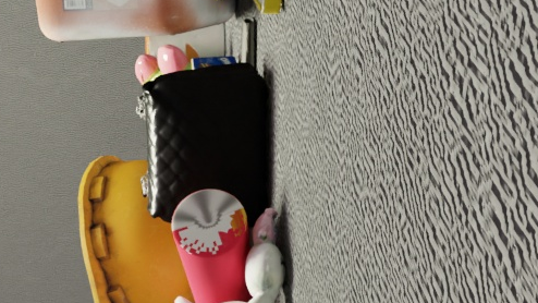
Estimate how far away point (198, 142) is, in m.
0.937
